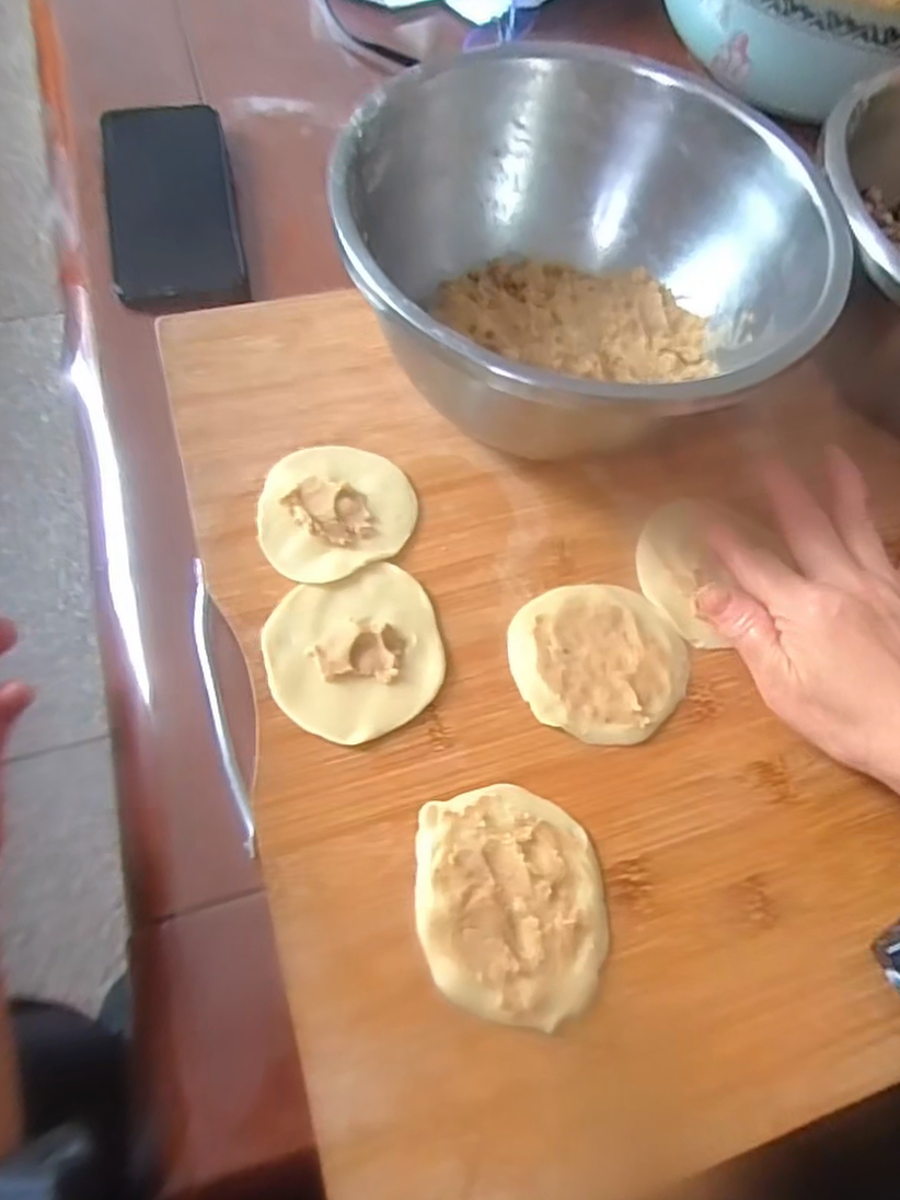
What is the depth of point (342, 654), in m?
0.328
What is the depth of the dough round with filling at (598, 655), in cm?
34.0
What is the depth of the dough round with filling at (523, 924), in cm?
29.4
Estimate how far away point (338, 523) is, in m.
0.356
